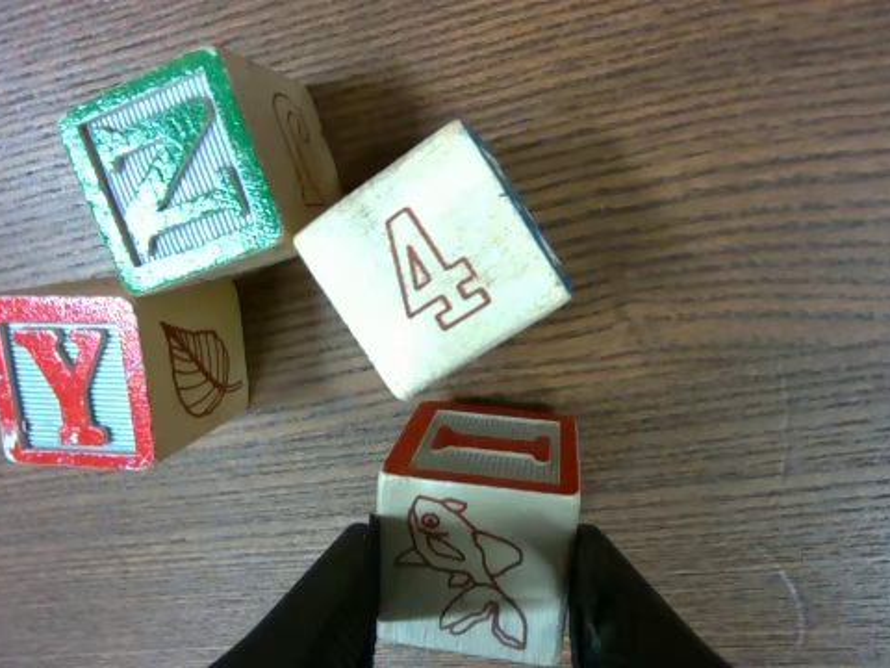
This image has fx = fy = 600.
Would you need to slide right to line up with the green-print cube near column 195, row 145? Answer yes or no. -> no
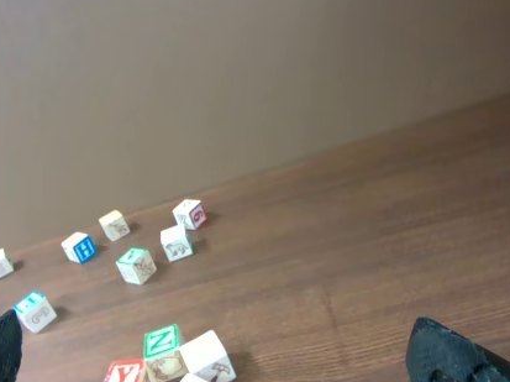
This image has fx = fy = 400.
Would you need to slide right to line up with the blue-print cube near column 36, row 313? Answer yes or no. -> no
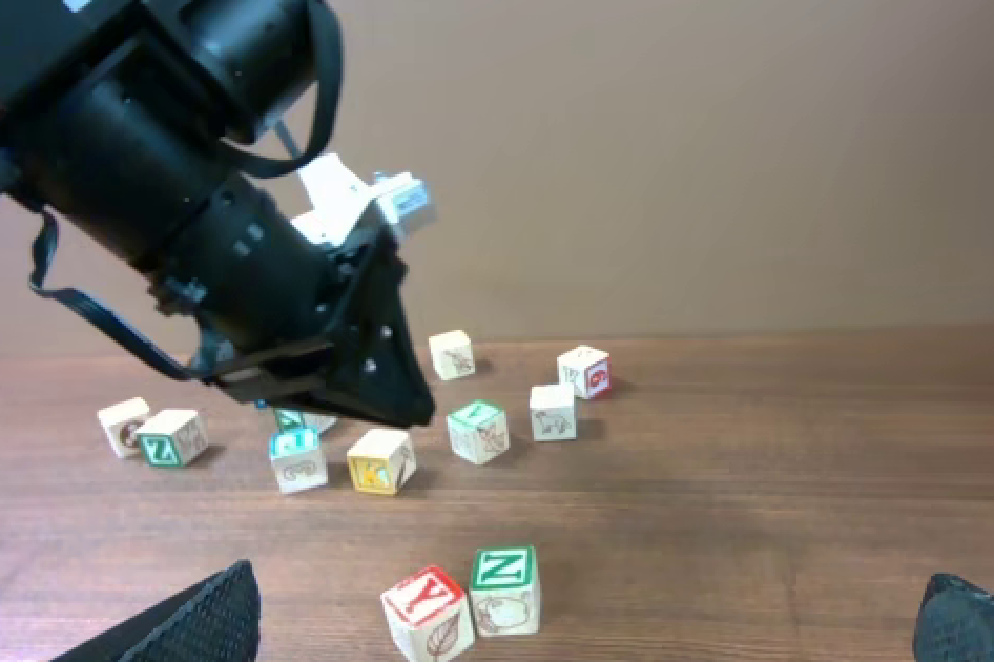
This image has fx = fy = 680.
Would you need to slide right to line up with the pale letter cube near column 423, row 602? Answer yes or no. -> no
